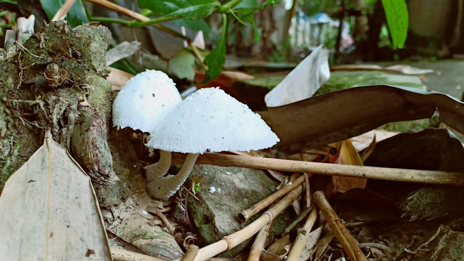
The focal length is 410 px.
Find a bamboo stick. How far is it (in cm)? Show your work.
Pixel: (269, 200)
Endpoints: (238, 219), (304, 178)
Apparent span = √((304 - 238)² + (219 - 178)²) = 78 px
True span ≈ 3.4 cm
Distance from the camera = focal length · true span / apparent span = 410 · 3.4 / 78 = 17.9 cm
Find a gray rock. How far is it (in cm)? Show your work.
Pixel: (226, 200)
Endpoints: (200, 234), (250, 168)
Apparent span = √((250 - 200)² + (234 - 168)²) = 83 px
True span ≈ 3.7 cm
Distance from the camera = focal length · true span / apparent span = 410 · 3.7 / 83 = 18.3 cm
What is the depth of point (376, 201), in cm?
18.4
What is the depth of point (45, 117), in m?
0.15
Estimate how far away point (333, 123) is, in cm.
19.1
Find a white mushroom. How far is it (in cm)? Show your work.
Pixel: (203, 135)
Endpoints: (146, 168), (251, 110)
Apparent span = √((251 - 146)² + (168 - 110)²) = 120 px
True span ≈ 4.4 cm
Distance from the camera = focal length · true span / apparent span = 410 · 4.4 / 120 = 15.0 cm
